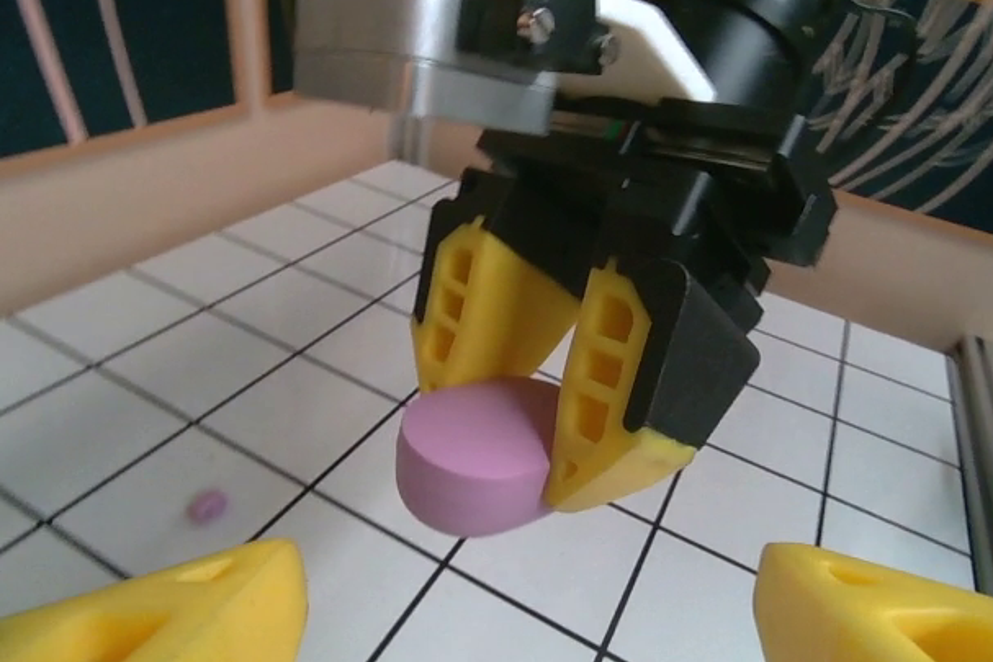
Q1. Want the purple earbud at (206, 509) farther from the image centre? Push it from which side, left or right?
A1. right

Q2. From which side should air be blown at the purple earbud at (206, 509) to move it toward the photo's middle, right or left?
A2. left

